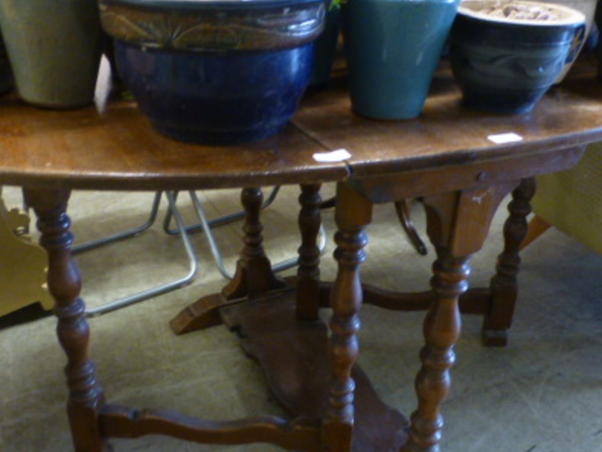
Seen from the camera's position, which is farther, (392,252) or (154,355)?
(392,252)

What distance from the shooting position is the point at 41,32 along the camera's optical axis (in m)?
0.85

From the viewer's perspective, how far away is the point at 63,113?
3.06ft

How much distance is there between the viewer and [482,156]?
0.87 metres

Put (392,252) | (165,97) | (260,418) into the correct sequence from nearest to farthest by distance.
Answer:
(165,97) → (260,418) → (392,252)

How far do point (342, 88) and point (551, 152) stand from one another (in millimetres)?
344

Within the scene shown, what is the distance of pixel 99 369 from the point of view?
1.67 metres

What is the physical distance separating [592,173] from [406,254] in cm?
74

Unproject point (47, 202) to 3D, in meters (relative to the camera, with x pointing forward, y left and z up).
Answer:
(1.06, 0.41, 0.04)

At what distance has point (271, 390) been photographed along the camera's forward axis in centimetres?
155

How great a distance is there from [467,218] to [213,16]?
1.62 ft

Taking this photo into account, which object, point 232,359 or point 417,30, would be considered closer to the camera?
point 417,30

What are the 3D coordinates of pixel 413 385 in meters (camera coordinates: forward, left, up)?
(1.65, -0.29, -0.41)

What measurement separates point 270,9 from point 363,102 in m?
0.25

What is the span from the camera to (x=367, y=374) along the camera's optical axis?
168 centimetres

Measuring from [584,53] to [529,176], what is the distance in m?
0.39

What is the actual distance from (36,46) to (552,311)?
162cm

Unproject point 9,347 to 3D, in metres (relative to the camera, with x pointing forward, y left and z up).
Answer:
(1.74, 0.78, -0.33)

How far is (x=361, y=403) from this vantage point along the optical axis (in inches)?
59.0

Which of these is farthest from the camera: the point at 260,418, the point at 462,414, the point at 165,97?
the point at 462,414

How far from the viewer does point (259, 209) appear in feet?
5.62

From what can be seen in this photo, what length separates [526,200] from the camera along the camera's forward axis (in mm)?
1646

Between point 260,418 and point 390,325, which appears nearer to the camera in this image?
point 260,418
